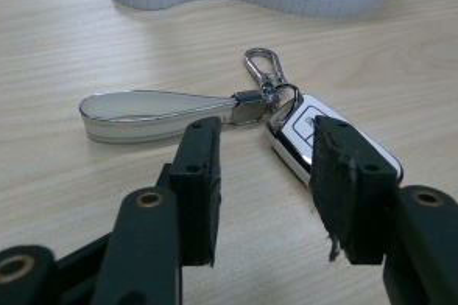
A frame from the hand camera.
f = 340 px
[INFO] longest extent of the pale loop strap located at [128, 115]: 3 inches
